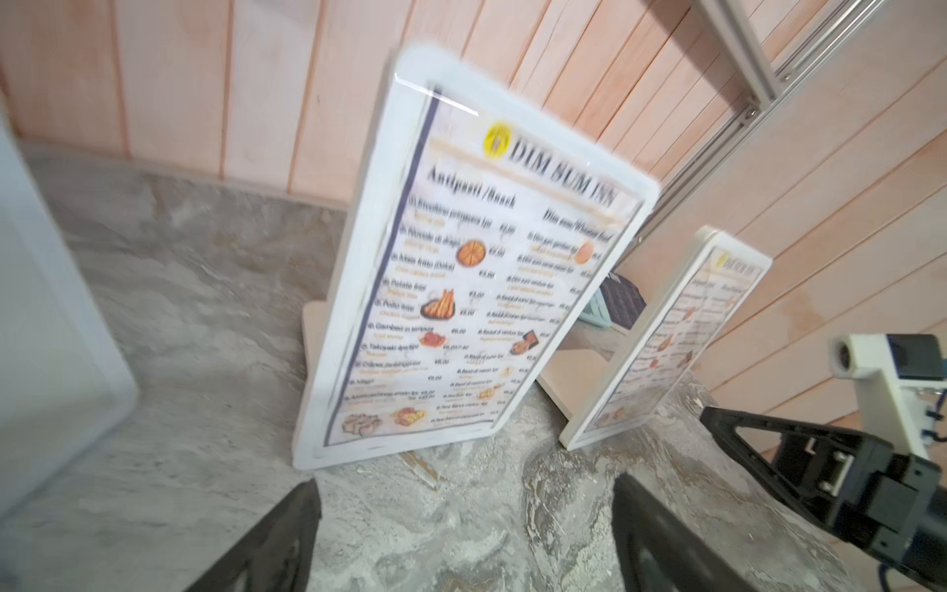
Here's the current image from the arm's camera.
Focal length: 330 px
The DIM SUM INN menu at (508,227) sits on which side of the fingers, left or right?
For alignment with the DIM SUM INN menu at (508,227), the direction of travel is right.
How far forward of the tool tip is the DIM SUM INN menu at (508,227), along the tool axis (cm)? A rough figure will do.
The fingertips would draw even with the DIM SUM INN menu at (508,227) after a forward move of 10 cm.
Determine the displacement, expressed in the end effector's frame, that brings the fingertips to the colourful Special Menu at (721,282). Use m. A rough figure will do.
The TCP reaches the colourful Special Menu at (721,282) after a tool-frame translation of 0.22 m to the right, 0.03 m down and 0.20 m forward.
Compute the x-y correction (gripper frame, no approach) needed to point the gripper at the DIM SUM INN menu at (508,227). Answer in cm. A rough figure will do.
Aligning the claw with the DIM SUM INN menu at (508,227) in the gripper frame takes 2 cm to the right and 5 cm up.
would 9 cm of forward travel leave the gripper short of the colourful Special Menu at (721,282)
yes
